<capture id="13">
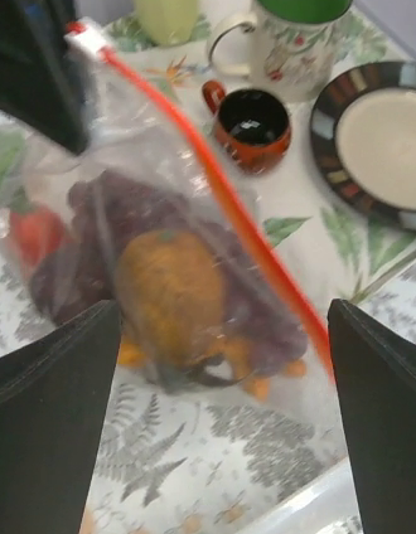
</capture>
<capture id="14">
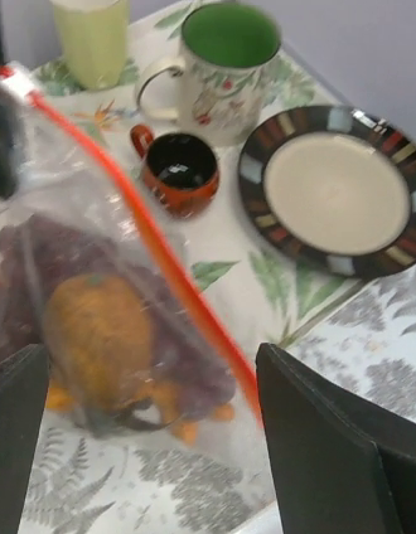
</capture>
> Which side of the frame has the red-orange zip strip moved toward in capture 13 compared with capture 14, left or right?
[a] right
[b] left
a
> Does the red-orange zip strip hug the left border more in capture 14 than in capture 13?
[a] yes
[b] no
a
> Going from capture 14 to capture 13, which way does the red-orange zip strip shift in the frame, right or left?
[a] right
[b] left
a
